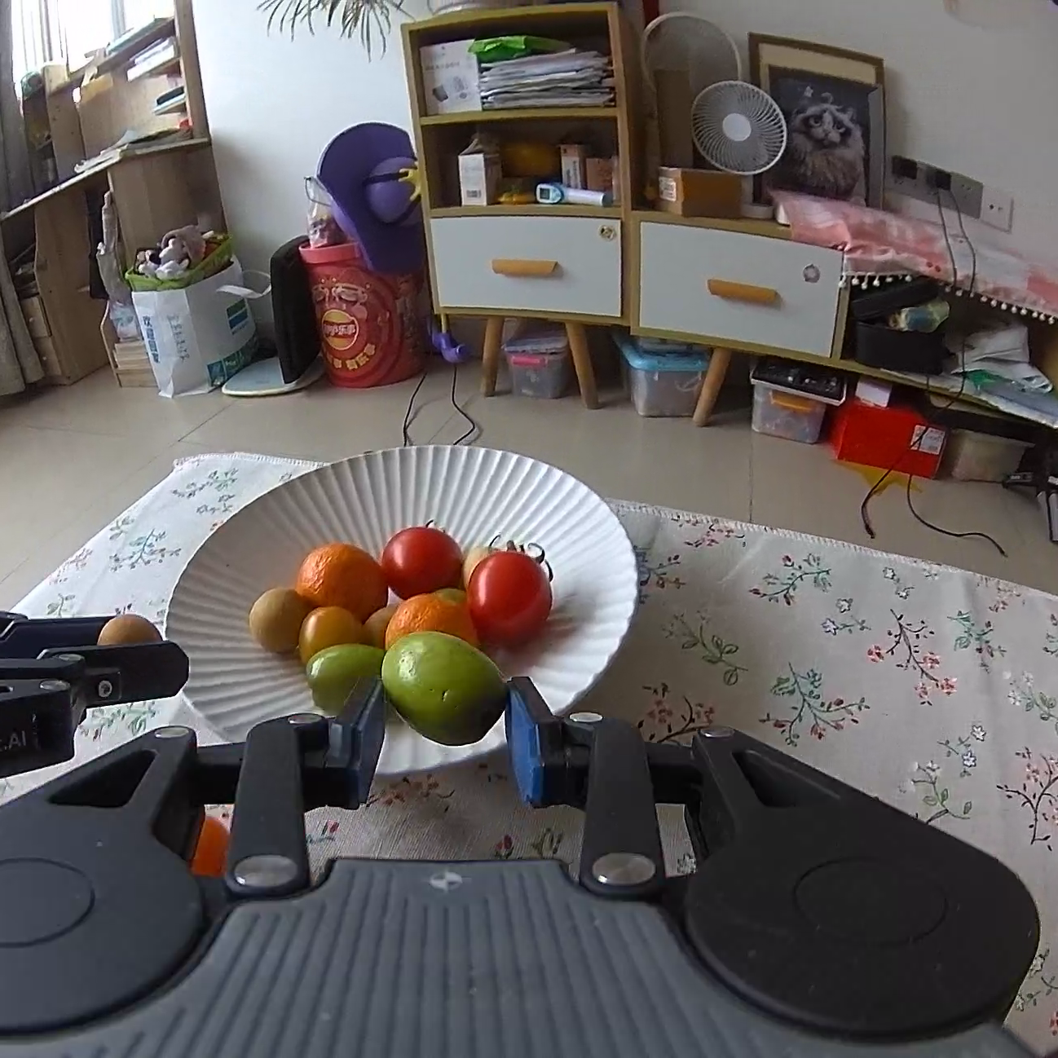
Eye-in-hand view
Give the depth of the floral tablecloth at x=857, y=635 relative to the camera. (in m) 0.247 meters.
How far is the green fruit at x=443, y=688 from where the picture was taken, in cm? 13.0 centimeters.
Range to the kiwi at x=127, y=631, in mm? 176 millimeters.
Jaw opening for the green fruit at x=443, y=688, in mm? 30 millimeters.
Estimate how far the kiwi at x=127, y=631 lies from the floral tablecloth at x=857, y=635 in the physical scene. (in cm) 31.4 centimeters.
